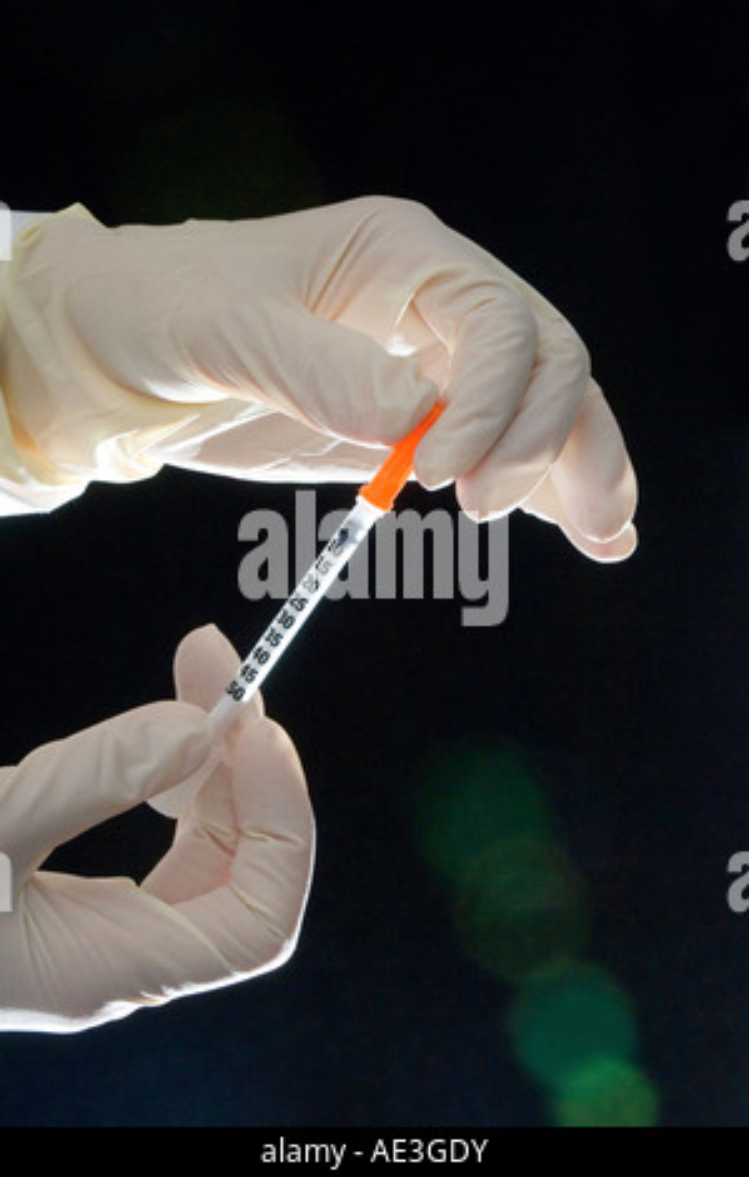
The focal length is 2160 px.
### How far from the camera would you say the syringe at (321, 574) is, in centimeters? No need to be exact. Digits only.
49

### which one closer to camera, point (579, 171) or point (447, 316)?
point (447, 316)

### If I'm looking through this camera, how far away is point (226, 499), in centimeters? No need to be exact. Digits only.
72

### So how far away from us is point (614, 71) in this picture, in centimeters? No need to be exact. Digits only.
71

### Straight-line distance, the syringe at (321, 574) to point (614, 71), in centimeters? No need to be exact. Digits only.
29

